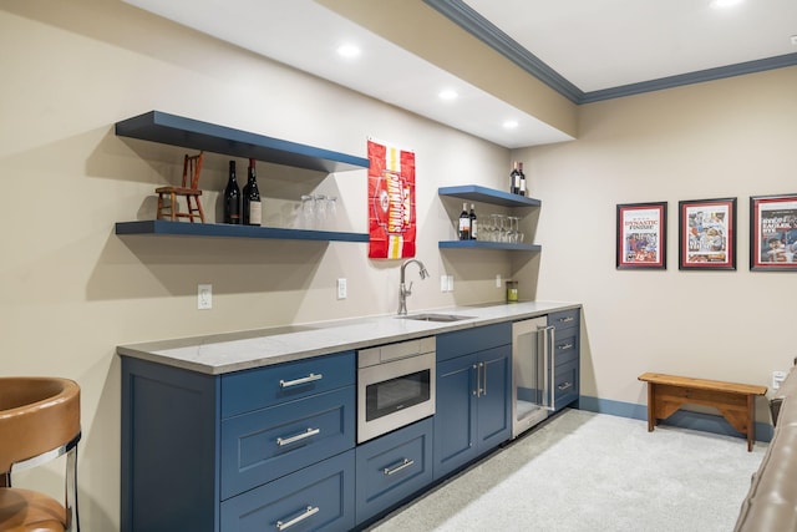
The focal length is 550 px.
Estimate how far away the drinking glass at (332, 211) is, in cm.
312.3
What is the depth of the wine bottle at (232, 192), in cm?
259.9
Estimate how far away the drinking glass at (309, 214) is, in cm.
299.0
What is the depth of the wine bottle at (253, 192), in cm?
263.3
